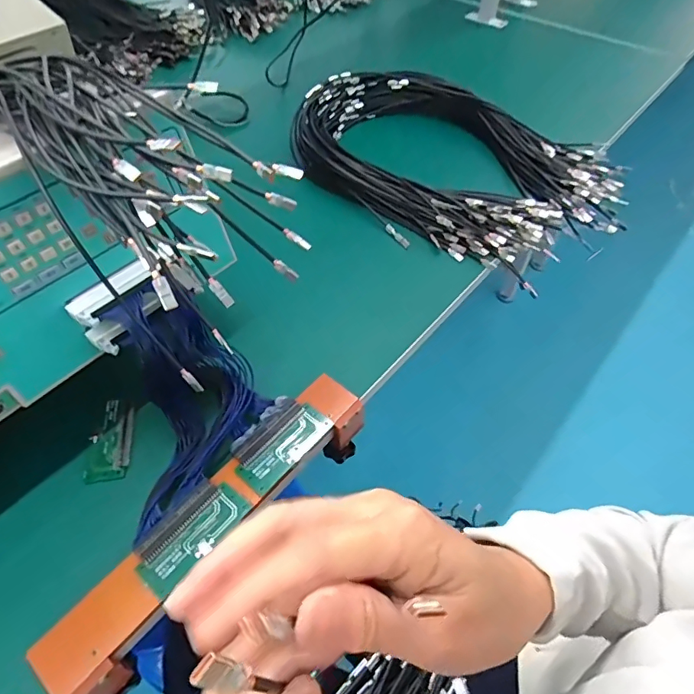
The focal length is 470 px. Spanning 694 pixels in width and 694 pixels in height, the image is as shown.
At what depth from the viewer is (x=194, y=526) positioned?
1.368 ft

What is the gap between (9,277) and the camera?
0.359 meters

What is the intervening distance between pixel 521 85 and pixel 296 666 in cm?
149.4

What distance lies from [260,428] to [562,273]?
1.329 metres

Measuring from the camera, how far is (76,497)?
0.512 m

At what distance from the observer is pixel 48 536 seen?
49.7cm

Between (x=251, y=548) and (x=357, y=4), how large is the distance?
137.5cm

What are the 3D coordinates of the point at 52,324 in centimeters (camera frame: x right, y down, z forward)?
(-24.3, -1.9, 39.2)

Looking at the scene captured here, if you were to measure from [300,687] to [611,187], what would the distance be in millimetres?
768

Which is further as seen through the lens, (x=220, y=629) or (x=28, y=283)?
(x=28, y=283)

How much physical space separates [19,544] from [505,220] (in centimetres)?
68.0

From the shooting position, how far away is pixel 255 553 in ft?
0.611

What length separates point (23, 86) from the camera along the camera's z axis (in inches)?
14.22

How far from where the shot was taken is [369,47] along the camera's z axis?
53.91 inches

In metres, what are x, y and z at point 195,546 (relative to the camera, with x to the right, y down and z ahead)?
(-0.130, 0.171, 0.407)

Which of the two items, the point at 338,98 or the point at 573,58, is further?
the point at 573,58

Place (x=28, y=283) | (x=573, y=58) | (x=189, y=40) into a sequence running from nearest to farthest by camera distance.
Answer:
(x=28, y=283)
(x=189, y=40)
(x=573, y=58)

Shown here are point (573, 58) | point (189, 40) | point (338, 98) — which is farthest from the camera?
point (573, 58)

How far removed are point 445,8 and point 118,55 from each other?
2.620ft

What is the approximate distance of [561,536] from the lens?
0.277m

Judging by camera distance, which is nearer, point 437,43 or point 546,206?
point 546,206

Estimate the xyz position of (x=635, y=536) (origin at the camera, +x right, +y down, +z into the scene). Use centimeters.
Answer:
(18.8, 12.4, 30.9)

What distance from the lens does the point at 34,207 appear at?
1.152 ft
